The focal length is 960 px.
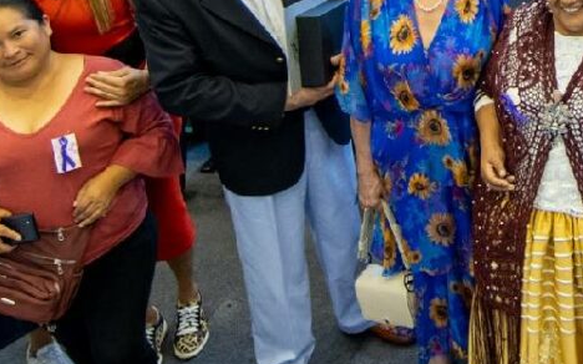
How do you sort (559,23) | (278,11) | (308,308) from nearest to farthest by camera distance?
(559,23), (278,11), (308,308)

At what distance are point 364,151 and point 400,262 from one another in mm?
349

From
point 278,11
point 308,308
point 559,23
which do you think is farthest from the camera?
point 308,308

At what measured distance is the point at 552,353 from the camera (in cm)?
223

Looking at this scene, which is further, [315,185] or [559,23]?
[315,185]

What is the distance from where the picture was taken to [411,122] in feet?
7.73

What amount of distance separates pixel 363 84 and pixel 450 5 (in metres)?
0.30

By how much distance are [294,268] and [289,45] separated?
666 millimetres

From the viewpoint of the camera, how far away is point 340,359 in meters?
3.06

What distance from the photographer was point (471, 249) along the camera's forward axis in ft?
8.15

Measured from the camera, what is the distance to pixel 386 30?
7.46ft

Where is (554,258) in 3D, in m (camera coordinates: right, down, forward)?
(0.59, 0.18, 2.14)

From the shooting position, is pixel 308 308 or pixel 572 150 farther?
pixel 308 308

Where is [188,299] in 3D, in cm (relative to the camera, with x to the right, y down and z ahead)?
(-33, 38, 328)

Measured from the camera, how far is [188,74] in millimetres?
2385

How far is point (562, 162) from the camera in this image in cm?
208

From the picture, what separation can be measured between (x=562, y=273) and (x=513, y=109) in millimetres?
387

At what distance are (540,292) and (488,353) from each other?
33 centimetres

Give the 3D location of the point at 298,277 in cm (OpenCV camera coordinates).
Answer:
(2, 27, 278)

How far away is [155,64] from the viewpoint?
7.80ft

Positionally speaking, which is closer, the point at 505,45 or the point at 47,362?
the point at 505,45

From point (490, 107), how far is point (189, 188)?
88.7 inches

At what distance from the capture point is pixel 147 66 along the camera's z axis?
242 cm
